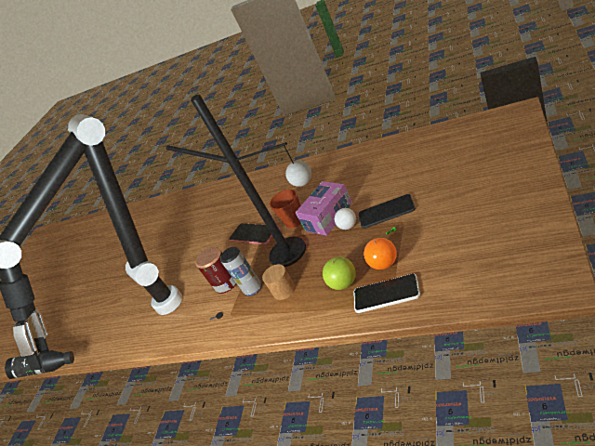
lens-to-box near (323, 207) distance (metres) ... 1.41
the cup near (288, 211) distance to camera (metres) ... 1.47
Euclidean the ball near (345, 218)–the cup near (288, 211) (metres) ... 0.17
distance from camera to the ball near (345, 218) (metres) ... 1.38
point (386, 202) camera range (metres) ... 1.42
point (206, 256) depth (metres) ... 1.39
